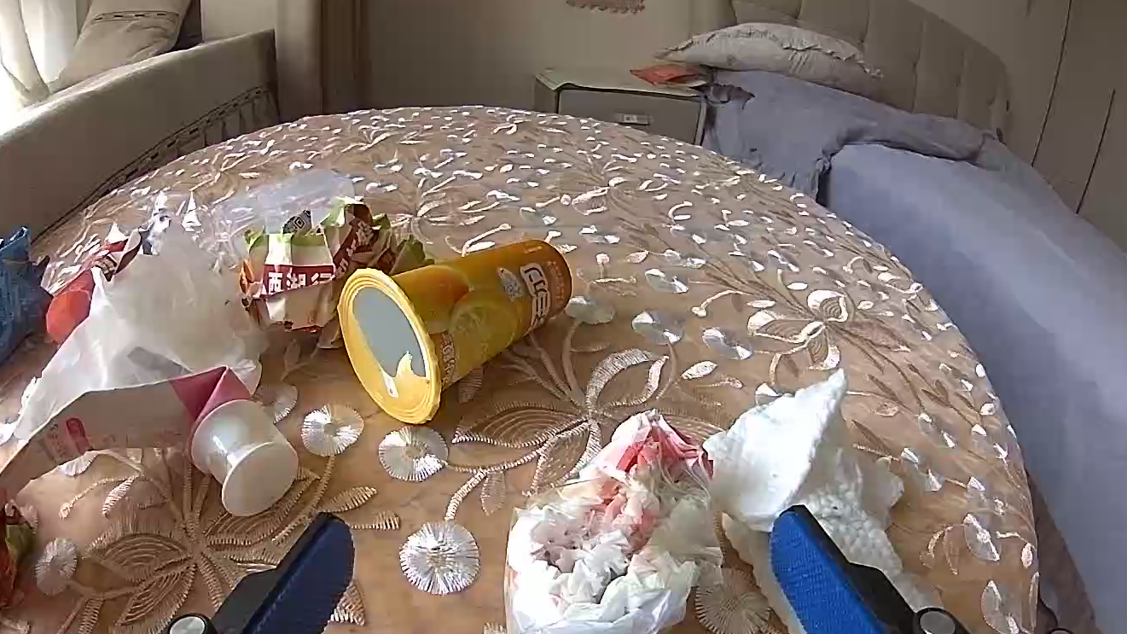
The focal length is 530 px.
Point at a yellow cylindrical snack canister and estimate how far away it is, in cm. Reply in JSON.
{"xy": [418, 328], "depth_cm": 15.5}
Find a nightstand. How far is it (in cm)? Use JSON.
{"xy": [584, 93], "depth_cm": 134.0}
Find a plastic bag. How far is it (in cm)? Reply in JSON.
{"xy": [171, 317], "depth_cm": 15.9}
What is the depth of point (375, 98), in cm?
149.9
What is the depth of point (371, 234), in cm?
19.5
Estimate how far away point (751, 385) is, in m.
0.219
